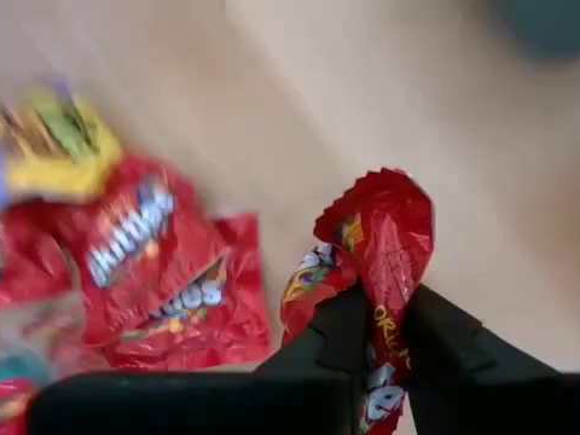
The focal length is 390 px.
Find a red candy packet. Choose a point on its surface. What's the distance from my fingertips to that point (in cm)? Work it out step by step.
Where the fingertips would meet: pixel (382, 285), depth ~ 10.9 cm
Red candy packet: pixel (139, 236), depth ~ 16.4 cm
Forward = object depth - fingertip depth = 16.4 - 10.9 = 5.5 cm
Right of the fingertips ~ -9.7 cm
Down from the fingertips ~ -1.1 cm
Total distance = sqrt(forward**2 + right**2 + down**2) = sqrt(5.5**2 + (-9.7)**2 + (-1.1)**2) = 11.2 cm
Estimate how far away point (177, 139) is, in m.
0.19
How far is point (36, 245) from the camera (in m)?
0.17
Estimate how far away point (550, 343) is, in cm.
17.9
